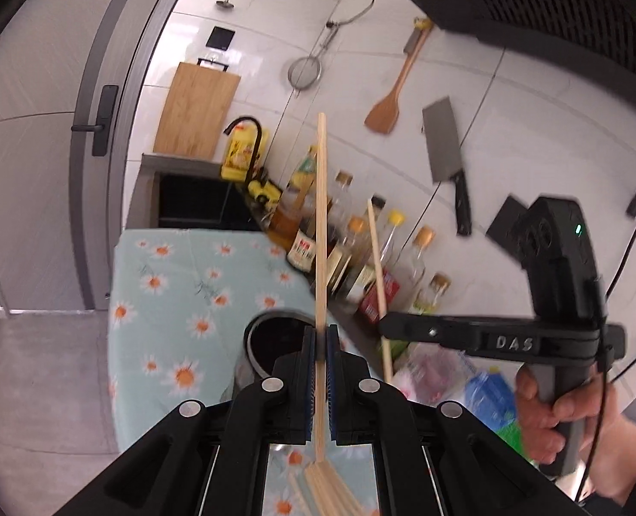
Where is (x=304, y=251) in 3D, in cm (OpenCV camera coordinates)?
(-3.1, -1.5, 62.2)

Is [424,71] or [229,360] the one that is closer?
[229,360]

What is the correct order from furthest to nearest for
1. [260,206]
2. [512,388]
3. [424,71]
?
[260,206]
[424,71]
[512,388]

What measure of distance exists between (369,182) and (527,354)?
23.02 inches

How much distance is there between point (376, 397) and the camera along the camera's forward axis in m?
0.07

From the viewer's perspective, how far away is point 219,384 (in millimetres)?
330

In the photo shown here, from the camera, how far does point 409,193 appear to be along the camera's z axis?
540mm

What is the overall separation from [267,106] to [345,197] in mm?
671

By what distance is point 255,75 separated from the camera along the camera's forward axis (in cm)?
83.9

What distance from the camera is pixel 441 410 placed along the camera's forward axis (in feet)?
0.21

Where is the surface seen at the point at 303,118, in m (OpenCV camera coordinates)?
(-0.054, -0.516, 0.881)

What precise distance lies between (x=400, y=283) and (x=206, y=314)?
368 millimetres

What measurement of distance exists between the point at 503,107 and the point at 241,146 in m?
0.90

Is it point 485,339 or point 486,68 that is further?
point 486,68

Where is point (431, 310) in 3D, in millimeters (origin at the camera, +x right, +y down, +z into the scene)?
(209, 96, 449)

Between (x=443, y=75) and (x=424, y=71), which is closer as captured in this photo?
(x=443, y=75)

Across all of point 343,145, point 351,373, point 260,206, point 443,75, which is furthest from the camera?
point 260,206

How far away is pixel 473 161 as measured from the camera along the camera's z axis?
41.6 cm

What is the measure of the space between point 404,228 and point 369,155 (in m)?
0.22

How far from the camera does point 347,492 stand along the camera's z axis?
0.25 meters

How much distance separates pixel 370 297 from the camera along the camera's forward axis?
545mm

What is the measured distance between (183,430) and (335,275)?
1.691ft

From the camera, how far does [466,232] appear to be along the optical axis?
42.2cm
